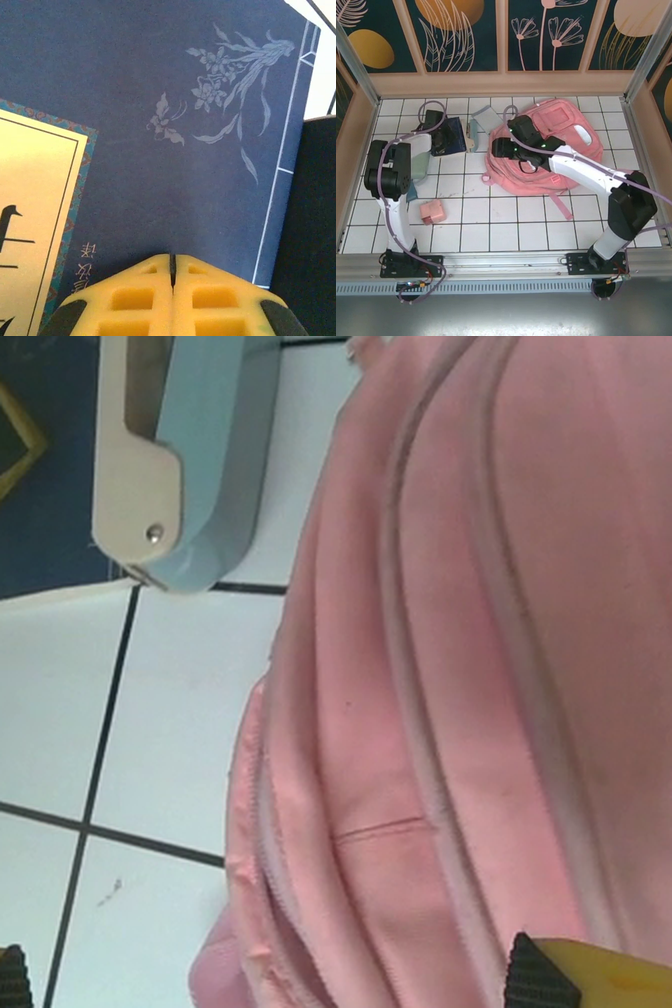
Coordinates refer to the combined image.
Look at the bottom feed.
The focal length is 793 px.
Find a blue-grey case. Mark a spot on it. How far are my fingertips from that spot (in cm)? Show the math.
Where the fingertips would meet: at (266, 985), depth ≈ 9.3 cm
Blue-grey case: at (211, 386), depth ≈ 27.7 cm
Forward = object depth - fingertip depth = 27.7 - 9.3 = 18.4 cm
Right of the fingertips ≈ -1.6 cm
Down from the fingertips ≈ -14.2 cm
Straight-line distance = √(forward² + right² + down²) = √(18.4² + (-1.6)² + (-14.2)²) = 23.3 cm
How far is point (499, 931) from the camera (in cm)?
16.7
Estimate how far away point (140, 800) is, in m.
0.298
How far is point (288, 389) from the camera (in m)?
0.304
